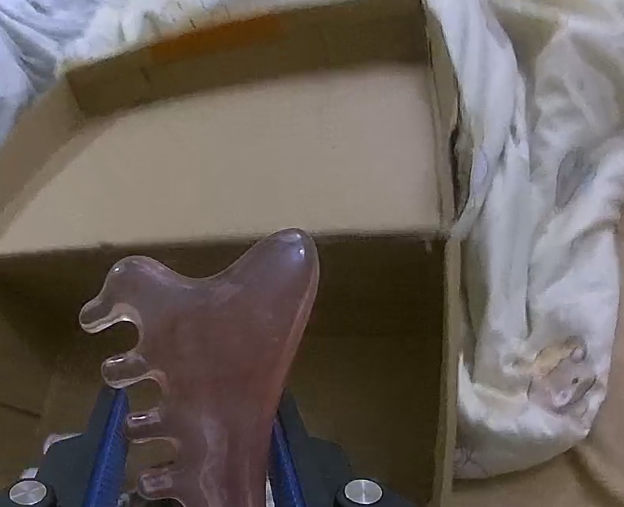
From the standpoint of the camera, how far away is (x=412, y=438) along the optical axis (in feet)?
0.806

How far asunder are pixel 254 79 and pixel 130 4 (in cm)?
20.2

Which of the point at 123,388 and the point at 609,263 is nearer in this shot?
the point at 123,388

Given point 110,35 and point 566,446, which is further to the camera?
point 110,35

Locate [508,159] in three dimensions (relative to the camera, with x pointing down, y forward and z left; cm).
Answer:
(-6.1, 30.1, -13.1)

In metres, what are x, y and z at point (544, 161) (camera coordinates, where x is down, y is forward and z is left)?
(-0.064, 0.314, -0.166)

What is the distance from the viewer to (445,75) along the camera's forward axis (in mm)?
224

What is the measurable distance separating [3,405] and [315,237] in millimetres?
249

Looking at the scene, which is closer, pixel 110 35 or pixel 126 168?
pixel 126 168

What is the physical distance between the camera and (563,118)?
12.43 inches

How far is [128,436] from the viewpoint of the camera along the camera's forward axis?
0.100 meters

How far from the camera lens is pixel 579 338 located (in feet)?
0.833

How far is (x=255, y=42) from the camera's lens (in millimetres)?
323

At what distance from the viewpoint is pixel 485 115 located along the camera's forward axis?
0.963 ft

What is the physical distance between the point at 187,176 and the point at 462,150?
0.146 metres

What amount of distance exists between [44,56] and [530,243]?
612 millimetres

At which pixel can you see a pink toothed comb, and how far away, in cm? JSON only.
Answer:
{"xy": [219, 403], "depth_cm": 10.5}

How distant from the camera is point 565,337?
10.23 inches
